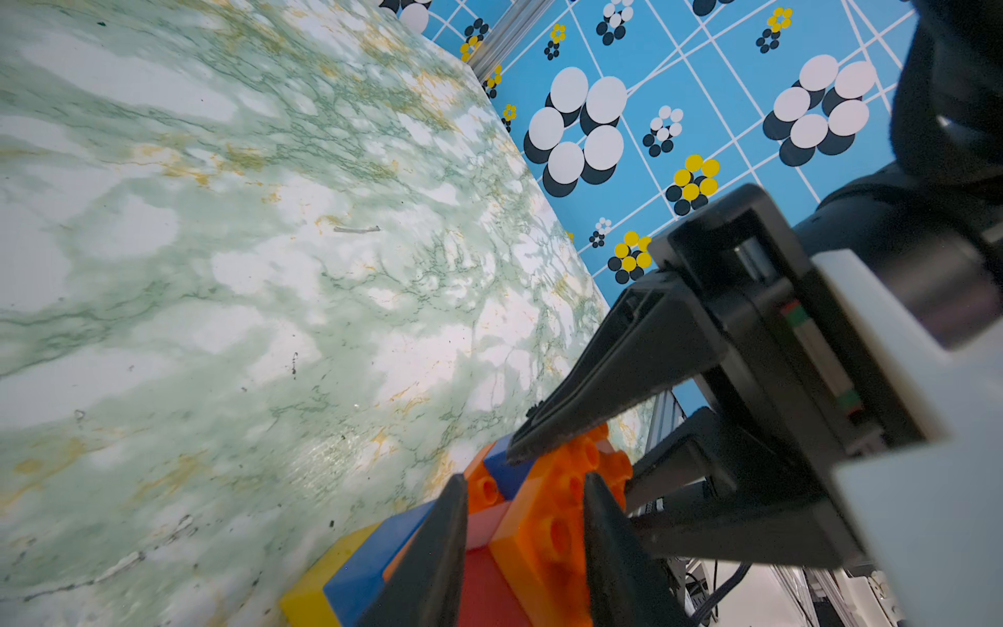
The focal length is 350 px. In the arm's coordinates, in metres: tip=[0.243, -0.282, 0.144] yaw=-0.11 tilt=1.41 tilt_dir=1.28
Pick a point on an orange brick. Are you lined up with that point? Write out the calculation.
Orange brick: at (554, 538)
Spot straight below the gripper: (377, 550)
Gap right in the image ≈ 0.009 m
Gap up in the image ≈ -0.009 m (measured parallel to the ground, though from here the point appears above the landing spot)
Image right, in the arm's axes = (cos(yaw), sin(yaw)) = (cos(-0.11), sin(-0.11)) = (0.994, -0.110)
Image up, in the arm's axes = (-sin(yaw), cos(yaw)) = (0.110, 0.994)
Move = gap right × image right + gap up × image up = 0.009 × (0.994, -0.110) + (-0.009) × (0.110, 0.994) = (0.008, -0.010) m
Target = tip + move = (0.243, -0.282) + (0.008, -0.010) = (0.251, -0.292) m
Length of the move = √(0.008² + (-0.010)²) = 0.013 m
Lined up (within 0.02 m)? 0.013 < 0.02, so yes
